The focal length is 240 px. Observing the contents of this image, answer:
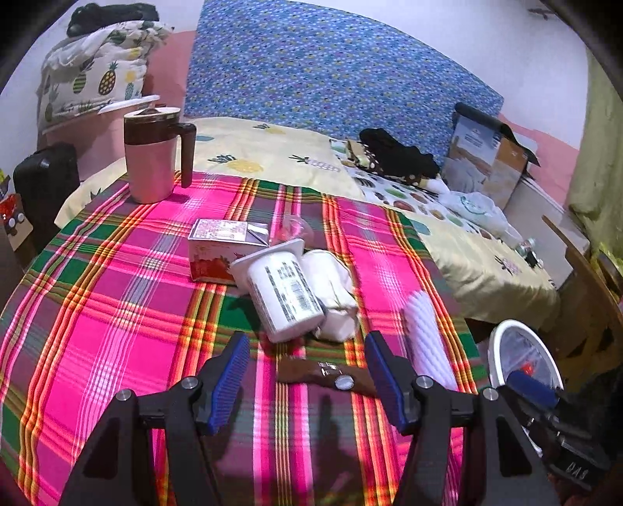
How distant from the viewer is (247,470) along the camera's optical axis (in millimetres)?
112

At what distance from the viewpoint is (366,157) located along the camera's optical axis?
0.960 metres

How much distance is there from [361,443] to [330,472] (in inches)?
1.31

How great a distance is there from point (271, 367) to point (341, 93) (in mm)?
1363

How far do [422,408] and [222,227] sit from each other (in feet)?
0.645

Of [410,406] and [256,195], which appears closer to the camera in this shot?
[410,406]

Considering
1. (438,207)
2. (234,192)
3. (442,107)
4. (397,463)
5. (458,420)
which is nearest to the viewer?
(458,420)

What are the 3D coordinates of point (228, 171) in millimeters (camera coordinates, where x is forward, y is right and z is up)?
(595, -222, 279)

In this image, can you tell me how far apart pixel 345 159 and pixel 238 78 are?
76.5 cm

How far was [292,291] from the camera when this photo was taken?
171mm

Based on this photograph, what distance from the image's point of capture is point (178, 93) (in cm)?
93.0

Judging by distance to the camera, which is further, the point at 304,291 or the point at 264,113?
the point at 264,113

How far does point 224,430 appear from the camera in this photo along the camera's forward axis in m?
0.129

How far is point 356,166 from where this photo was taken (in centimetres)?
98.0

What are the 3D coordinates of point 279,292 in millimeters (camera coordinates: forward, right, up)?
(169, -21, -14)

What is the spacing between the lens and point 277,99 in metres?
1.045

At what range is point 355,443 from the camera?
0.142 m

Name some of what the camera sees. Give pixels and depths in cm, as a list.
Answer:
- pink lidded mug (156, 156): 24.4 cm
- pink plaid cloth (117, 311): 16.2 cm
- brown wrapper (323, 376): 17.0 cm
- tipped white yogurt cup (284, 296): 16.8 cm
- crumpled paper cup (335, 296): 19.9 cm
- small carton (222, 249): 19.5 cm
